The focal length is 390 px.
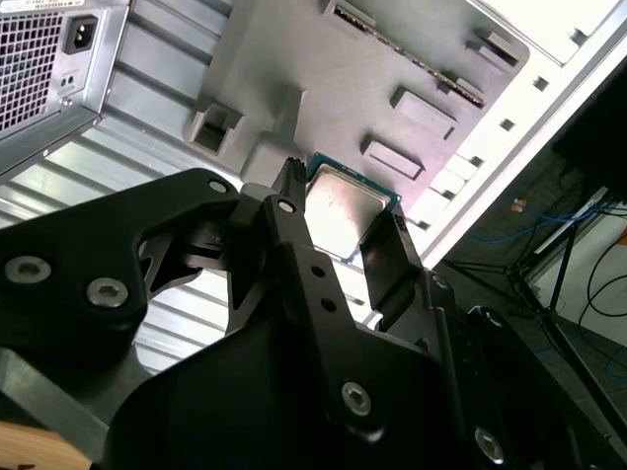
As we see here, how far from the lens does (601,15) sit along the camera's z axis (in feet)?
0.97

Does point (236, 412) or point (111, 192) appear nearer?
point (236, 412)

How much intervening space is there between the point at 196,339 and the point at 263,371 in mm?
451

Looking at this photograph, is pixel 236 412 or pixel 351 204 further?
pixel 351 204

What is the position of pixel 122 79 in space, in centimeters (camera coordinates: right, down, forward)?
(-15.8, -12.9, 31.9)

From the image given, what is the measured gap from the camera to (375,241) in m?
0.16

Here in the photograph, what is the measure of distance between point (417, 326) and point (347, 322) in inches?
1.40

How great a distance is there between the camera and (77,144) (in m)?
0.35

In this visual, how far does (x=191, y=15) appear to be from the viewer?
295 mm

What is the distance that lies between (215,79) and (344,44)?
0.348ft

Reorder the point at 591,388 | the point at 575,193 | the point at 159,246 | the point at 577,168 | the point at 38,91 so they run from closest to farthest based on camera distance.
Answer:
1. the point at 159,246
2. the point at 38,91
3. the point at 591,388
4. the point at 577,168
5. the point at 575,193

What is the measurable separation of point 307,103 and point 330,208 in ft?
0.64

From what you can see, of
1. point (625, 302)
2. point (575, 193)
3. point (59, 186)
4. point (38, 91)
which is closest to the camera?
point (38, 91)

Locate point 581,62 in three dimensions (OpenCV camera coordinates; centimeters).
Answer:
(21.7, -14.0, 31.3)

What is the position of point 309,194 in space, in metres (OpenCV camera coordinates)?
(-0.002, -0.016, 0.152)

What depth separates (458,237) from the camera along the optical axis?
404 millimetres

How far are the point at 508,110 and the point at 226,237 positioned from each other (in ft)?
1.03

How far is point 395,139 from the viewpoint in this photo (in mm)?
340

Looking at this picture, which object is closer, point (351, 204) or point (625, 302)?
point (351, 204)

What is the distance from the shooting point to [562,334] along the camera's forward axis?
43.00 inches

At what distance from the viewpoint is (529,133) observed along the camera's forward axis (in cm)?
34.6

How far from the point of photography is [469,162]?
1.184 ft

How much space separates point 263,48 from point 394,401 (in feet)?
0.96
